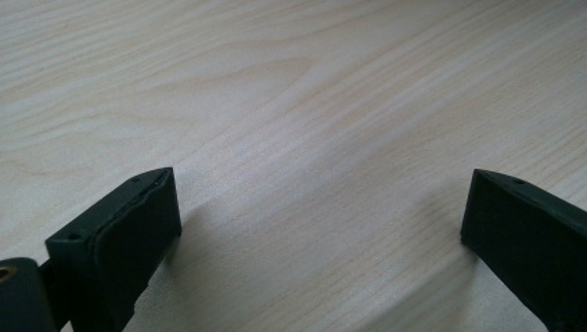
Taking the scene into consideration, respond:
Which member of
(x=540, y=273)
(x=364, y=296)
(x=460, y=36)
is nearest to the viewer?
(x=540, y=273)

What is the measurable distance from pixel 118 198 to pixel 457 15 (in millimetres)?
162

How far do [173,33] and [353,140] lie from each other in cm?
9.7

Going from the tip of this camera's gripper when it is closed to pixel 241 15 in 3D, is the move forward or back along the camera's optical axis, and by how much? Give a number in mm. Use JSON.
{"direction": "forward", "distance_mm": 30}

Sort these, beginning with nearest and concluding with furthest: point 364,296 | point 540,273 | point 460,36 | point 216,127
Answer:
point 540,273, point 364,296, point 216,127, point 460,36

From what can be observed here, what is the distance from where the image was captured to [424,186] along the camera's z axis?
4.11 inches

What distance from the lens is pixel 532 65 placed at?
12.9cm

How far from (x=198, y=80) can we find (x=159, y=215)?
69 mm

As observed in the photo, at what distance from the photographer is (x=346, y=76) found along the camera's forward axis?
12.6 centimetres

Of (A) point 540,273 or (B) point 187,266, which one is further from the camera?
(B) point 187,266

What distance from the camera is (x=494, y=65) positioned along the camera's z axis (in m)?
0.129

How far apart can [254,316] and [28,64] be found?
0.144 metres

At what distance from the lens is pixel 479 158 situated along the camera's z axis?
0.109 metres

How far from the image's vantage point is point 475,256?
9.4cm

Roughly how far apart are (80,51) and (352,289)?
0.150 meters

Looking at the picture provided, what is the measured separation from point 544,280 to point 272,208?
0.235ft

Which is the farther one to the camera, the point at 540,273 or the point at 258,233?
the point at 258,233

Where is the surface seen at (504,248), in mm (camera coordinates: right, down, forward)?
(51, 20, 71)

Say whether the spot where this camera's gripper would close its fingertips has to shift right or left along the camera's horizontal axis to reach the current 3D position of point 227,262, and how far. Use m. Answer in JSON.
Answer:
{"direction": "left", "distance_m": 0.030}

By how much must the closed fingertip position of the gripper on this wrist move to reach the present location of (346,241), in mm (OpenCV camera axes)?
(7, 17, -18)

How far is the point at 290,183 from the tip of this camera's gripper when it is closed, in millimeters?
14

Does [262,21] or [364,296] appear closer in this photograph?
[364,296]

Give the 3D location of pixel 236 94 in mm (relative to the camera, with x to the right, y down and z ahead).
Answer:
(-23, -29, 122)

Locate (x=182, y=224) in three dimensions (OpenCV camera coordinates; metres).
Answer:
(-0.037, 0.019, 0.099)

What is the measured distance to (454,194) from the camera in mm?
103

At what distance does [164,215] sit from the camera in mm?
78

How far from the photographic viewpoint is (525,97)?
121 mm
